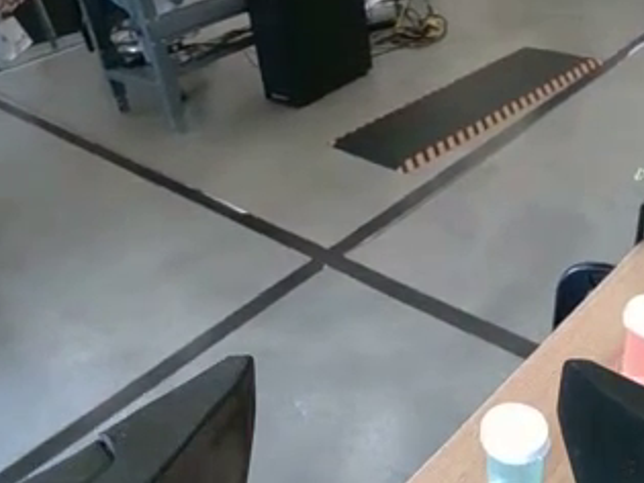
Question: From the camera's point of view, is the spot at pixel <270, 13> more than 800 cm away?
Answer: no

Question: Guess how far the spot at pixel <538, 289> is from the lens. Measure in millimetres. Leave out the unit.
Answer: 1928

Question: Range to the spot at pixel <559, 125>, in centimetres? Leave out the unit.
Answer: 279.7

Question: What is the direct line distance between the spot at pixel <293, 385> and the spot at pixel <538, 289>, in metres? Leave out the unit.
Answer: 0.777

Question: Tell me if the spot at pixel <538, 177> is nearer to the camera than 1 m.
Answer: no

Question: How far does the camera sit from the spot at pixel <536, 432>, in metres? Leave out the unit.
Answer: 0.261

